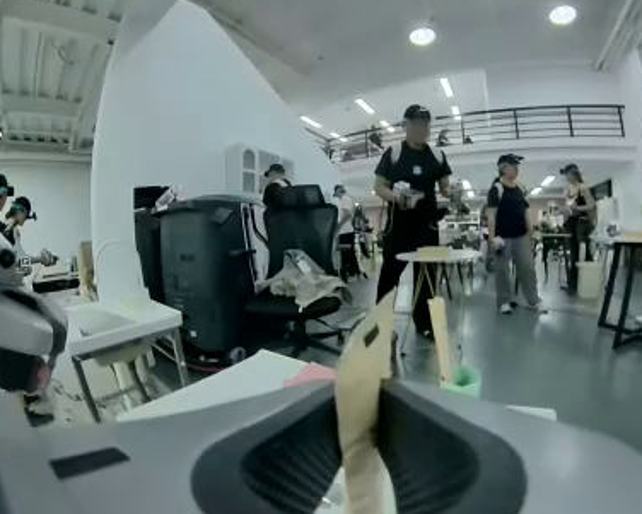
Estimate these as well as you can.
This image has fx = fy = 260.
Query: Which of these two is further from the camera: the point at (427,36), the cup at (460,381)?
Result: The point at (427,36).
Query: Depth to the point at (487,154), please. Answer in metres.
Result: 4.90 meters.
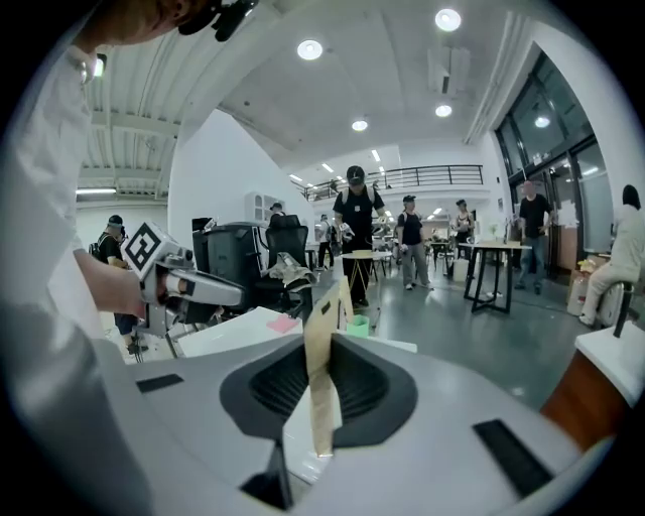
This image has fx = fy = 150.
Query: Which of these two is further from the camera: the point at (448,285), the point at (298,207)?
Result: The point at (298,207).
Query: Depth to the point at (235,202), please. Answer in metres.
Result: 2.57 meters.
